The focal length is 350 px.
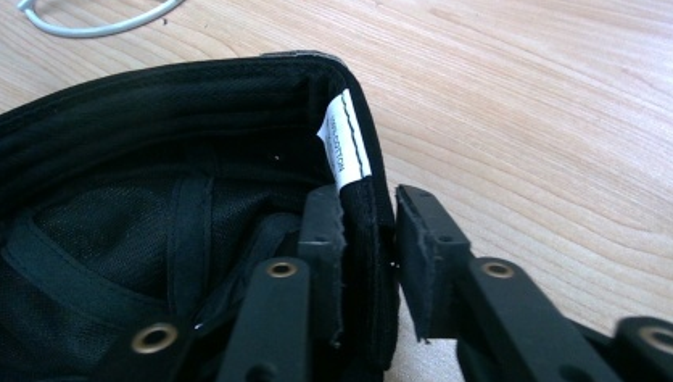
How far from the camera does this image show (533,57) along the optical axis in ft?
0.666

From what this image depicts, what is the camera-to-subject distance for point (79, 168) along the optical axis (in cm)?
14.1

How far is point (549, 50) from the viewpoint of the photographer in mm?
205

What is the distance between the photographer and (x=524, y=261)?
144mm

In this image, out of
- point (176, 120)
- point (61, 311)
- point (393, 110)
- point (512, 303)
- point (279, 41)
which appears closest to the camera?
point (512, 303)

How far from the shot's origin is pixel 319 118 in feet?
0.456

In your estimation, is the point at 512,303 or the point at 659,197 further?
the point at 659,197

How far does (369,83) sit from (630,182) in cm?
13.6

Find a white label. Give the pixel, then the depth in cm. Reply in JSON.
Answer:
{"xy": [343, 139], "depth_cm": 10.6}

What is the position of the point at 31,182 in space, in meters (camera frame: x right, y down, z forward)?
(-0.118, -0.003, 0.135)

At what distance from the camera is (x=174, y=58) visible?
22.3 cm

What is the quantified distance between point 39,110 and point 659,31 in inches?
12.32

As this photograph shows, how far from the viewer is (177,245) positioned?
0.128 meters

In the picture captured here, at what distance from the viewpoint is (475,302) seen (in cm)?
6.2

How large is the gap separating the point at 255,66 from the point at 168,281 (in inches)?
3.28

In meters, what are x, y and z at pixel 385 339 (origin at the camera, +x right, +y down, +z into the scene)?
(0.013, 0.038, 0.089)

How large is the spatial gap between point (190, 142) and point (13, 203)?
2.80 inches

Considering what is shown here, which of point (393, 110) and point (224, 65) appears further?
point (393, 110)
